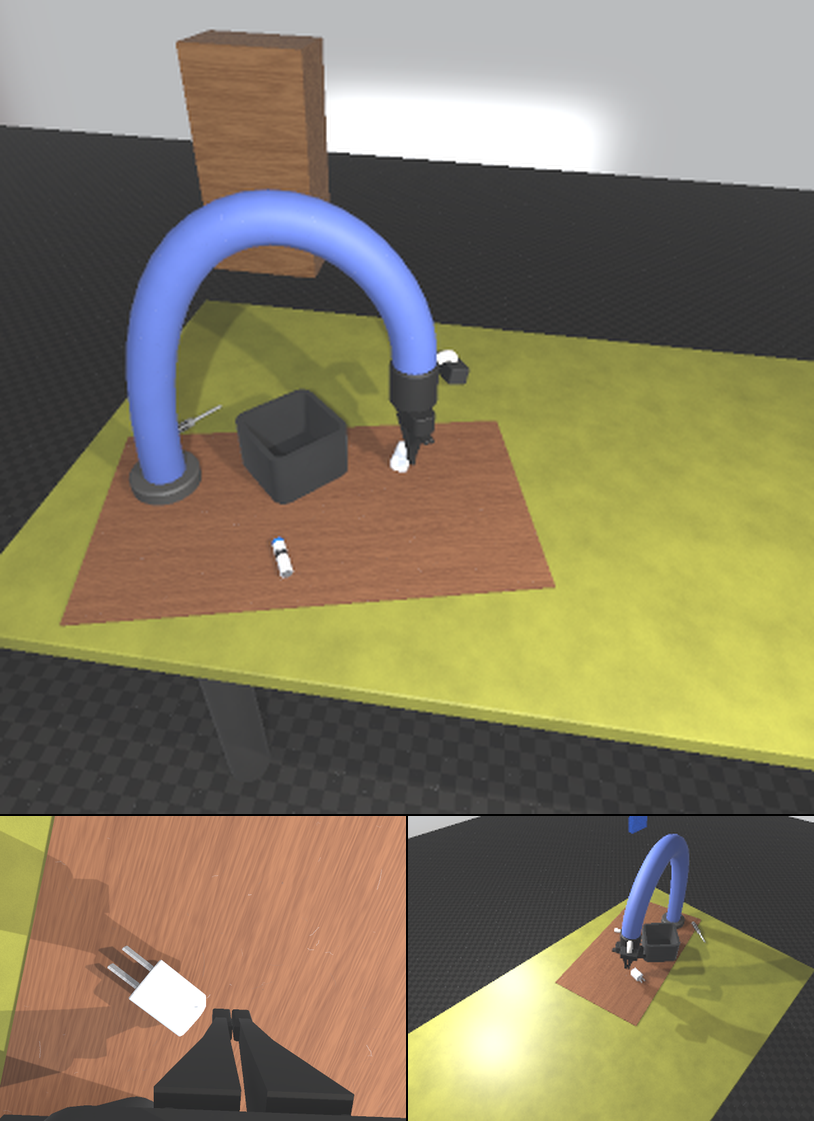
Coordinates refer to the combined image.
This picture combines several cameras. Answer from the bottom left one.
> Estimate the camera's range to the charger at (165,994).
About 0.132 meters.
> Next, the distance between pixel (109,844) and the charger at (165,994).
About 0.086 meters.
> What's the 3D distance pixel (251,849) to pixel (8,858)?
About 0.133 meters.
> How far into the scene is pixel (267,987), counting from the camera?
About 0.158 meters.
> I want to know how far pixel (267,987) is from pixel (273,1021).
About 0.023 meters.
